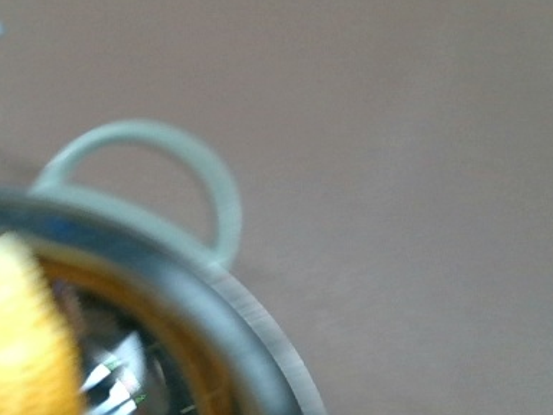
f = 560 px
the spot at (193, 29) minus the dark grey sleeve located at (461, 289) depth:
dark grey sleeve not found
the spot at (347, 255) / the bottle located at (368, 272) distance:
not in the image
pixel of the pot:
(242, 326)
